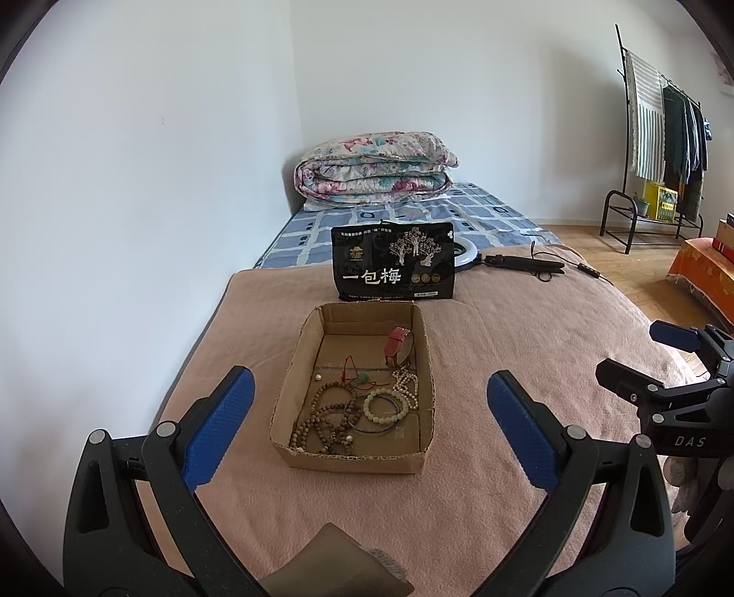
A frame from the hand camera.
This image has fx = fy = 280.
Seen from the camera, point (190, 107) lies at a depth of 17 inches.
The camera is separated from point (322, 226) by 42 inches.
As far as I can tell, point (528, 165) is 62 inches from the camera.
